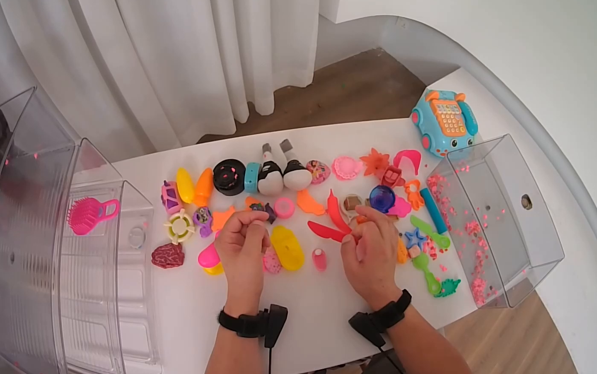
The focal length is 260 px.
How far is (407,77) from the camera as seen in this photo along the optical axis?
62.06 inches

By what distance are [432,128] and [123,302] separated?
737mm

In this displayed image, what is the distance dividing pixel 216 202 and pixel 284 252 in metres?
0.16

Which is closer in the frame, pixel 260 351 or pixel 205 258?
pixel 260 351

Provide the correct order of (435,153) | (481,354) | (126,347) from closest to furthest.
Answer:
(126,347) < (435,153) < (481,354)

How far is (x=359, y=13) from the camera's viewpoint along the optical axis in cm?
98.6

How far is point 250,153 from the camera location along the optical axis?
1.695 feet

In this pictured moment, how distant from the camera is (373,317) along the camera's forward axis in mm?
375

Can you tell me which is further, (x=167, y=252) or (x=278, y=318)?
(x=167, y=252)

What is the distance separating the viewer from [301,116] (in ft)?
4.38

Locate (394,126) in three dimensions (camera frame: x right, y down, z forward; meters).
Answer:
(0.229, -0.143, 0.586)

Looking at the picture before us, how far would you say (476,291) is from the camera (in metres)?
0.41

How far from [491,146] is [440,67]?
1137 mm

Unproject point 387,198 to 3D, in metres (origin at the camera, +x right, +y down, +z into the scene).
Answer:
(0.169, 0.023, 0.481)

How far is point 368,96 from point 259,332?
1419 millimetres

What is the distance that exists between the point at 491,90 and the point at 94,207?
1660mm

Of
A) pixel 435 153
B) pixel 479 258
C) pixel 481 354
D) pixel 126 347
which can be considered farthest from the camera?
pixel 481 354

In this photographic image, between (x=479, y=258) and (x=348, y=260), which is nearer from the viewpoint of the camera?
(x=348, y=260)

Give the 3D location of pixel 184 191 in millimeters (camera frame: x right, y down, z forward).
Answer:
(-218, 9, 469)

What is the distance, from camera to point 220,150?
0.53 m

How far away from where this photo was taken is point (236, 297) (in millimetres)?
336

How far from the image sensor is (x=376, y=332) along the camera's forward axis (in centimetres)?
37.0

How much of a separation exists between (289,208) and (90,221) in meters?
0.35
